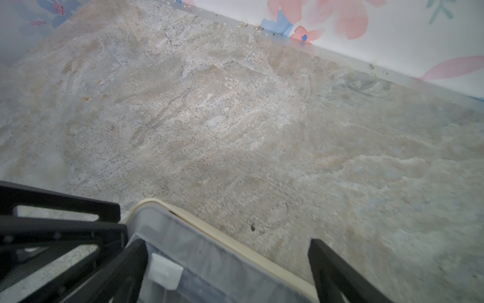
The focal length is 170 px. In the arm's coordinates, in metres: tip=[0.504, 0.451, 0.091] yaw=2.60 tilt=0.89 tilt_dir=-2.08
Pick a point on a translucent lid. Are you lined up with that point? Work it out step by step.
Translucent lid: at (209, 251)
Going straight down, the gripper lands at: (233, 247)
Gap right in the image ≈ -0.014 m
Gap up in the image ≈ -0.002 m
Image right, in the arm's axes = (cos(yaw), sin(yaw)) = (cos(2.60), sin(2.60)) = (-0.857, 0.516)
Image up, in the arm's axes = (-sin(yaw), cos(yaw)) = (-0.516, -0.857)
Move = gap right × image right + gap up × image up = -0.014 × (-0.857, 0.516) + (-0.002) × (-0.516, -0.857) = (0.013, -0.006) m
Target = tip + move = (0.504, 0.451) + (0.013, -0.006) = (0.517, 0.445) m
Distance to move = √(0.013² + (-0.006)²) = 0.014 m
Lined up (within 0.02 m)? 0.014 < 0.02, so yes
